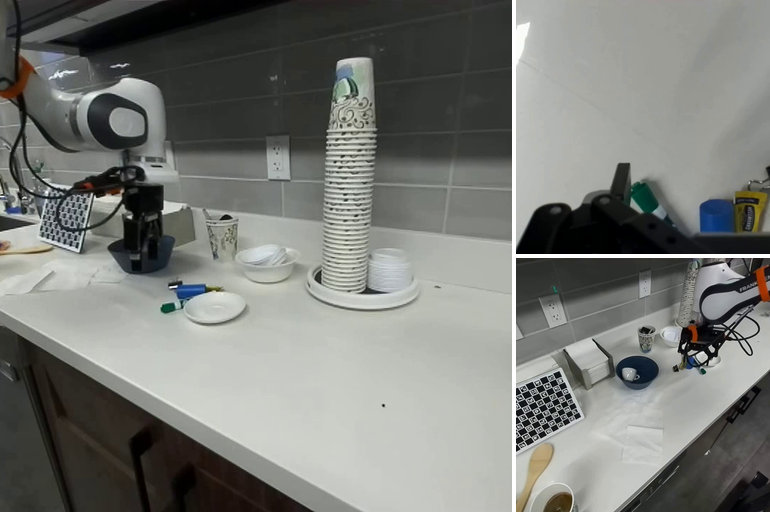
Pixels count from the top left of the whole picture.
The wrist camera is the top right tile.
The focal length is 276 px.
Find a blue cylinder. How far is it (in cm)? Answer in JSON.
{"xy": [717, 216], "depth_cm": 22.5}
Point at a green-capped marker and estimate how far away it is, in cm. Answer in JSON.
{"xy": [645, 197], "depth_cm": 24.1}
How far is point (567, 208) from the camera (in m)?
0.11
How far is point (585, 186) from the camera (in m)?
0.26
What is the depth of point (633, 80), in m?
0.23
